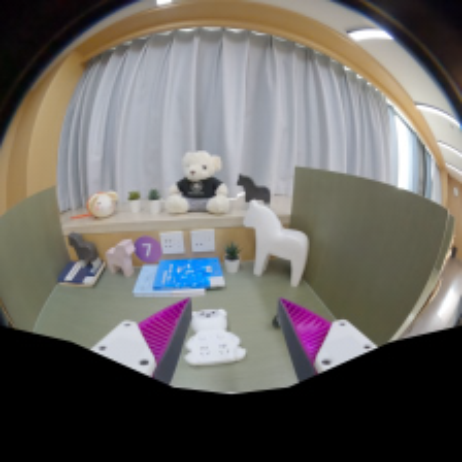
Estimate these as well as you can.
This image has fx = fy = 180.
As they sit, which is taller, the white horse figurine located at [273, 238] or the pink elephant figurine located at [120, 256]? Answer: the white horse figurine
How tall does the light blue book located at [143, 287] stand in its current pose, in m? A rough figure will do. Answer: roughly 0.02 metres
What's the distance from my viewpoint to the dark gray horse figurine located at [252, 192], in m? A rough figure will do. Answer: roughly 0.72 metres
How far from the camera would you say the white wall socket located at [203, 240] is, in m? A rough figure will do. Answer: roughly 0.67 metres
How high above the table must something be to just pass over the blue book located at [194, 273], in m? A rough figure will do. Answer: roughly 0.03 metres
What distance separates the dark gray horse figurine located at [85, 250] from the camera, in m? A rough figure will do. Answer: roughly 0.53 metres
